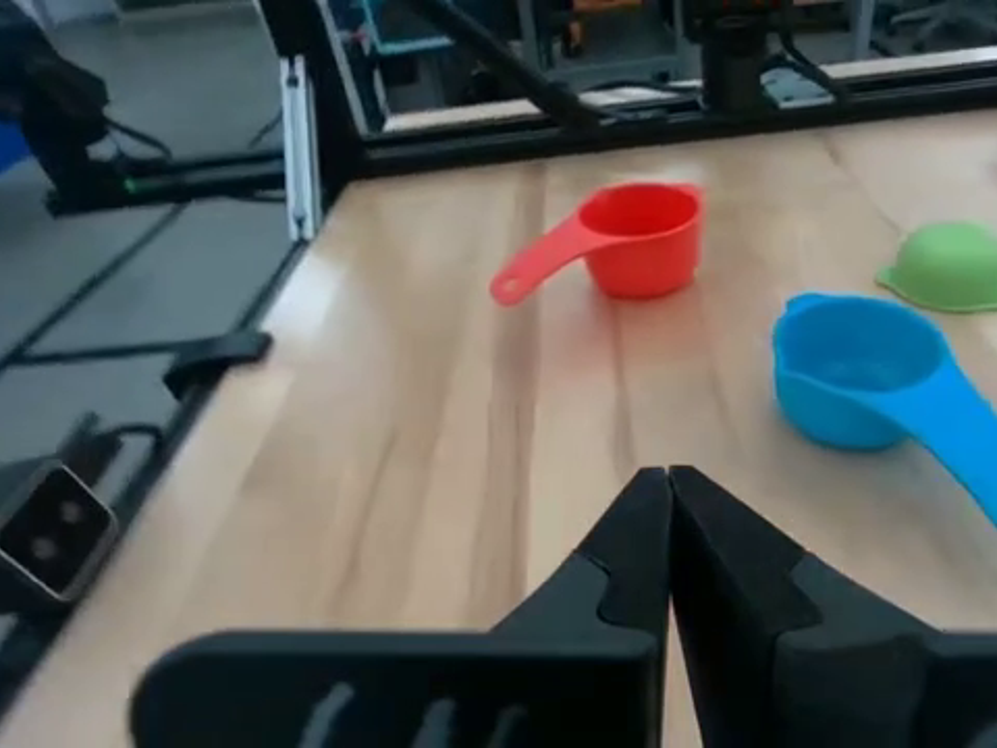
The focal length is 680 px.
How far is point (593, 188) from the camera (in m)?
0.53
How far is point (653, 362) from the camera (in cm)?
35.0
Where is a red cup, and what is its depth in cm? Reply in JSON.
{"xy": [636, 239], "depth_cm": 36.7}
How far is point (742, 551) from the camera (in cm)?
7.4
